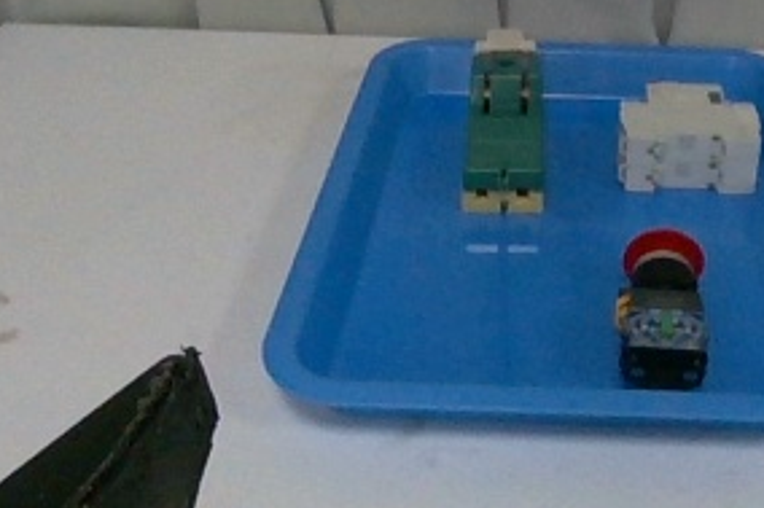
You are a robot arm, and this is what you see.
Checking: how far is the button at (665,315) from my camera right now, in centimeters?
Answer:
46.1 centimeters
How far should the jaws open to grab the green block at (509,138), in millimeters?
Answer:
43 millimeters
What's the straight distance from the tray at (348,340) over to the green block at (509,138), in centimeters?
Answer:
15.2 centimeters
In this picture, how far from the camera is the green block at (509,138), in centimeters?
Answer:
58.7 centimeters
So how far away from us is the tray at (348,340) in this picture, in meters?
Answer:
0.489 meters
